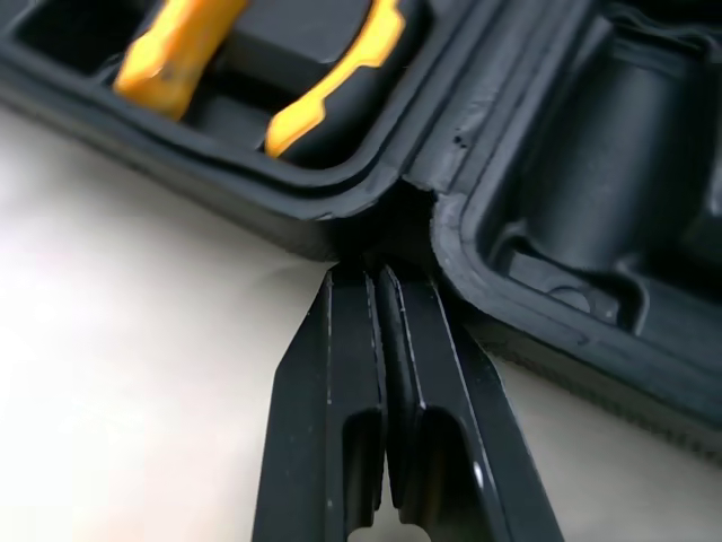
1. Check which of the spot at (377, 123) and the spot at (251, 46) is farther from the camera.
the spot at (251, 46)
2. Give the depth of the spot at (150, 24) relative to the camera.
about 9.4 centimeters
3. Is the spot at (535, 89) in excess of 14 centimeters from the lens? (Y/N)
N
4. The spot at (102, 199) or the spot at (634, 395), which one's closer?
the spot at (634, 395)
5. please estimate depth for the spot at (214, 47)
about 10.2 centimeters
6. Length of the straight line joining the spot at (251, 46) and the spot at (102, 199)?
about 5.3 centimeters
